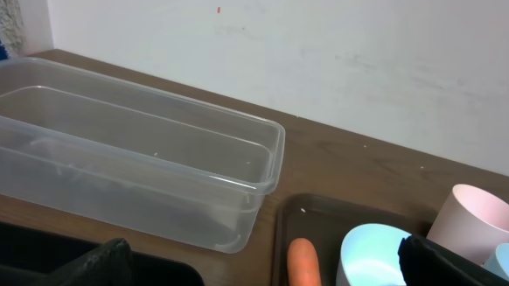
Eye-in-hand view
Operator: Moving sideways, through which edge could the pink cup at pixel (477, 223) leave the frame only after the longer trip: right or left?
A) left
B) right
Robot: A
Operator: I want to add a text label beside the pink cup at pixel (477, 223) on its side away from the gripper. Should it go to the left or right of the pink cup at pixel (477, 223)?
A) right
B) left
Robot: A
